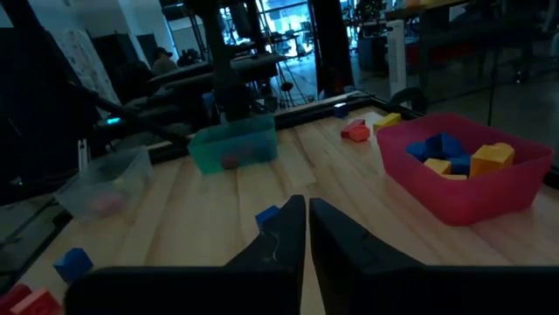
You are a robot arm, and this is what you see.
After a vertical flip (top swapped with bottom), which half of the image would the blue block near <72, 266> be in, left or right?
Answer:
left
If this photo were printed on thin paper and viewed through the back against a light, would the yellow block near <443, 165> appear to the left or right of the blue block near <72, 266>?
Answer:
left
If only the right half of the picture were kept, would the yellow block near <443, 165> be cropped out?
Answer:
no
